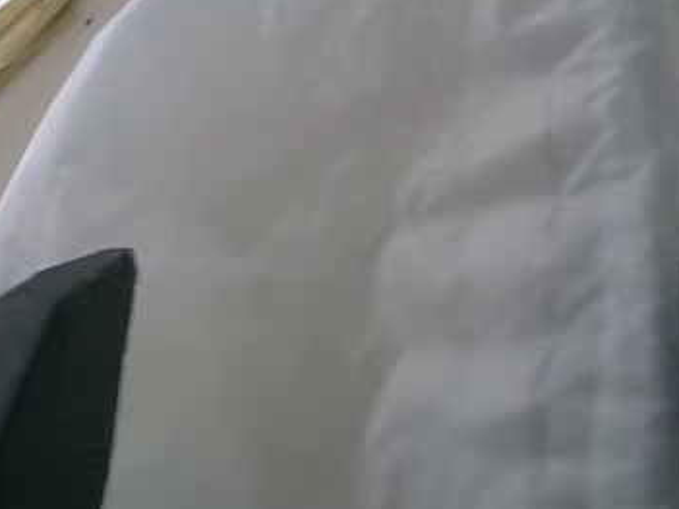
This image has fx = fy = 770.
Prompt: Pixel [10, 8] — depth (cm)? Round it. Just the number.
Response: 41

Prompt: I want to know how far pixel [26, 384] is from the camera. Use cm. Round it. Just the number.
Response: 7

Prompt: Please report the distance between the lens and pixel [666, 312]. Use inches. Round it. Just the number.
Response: 3

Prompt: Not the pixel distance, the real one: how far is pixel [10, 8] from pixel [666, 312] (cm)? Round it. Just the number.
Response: 42

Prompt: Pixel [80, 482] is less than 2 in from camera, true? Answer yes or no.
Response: no

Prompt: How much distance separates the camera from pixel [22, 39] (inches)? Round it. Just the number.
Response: 17

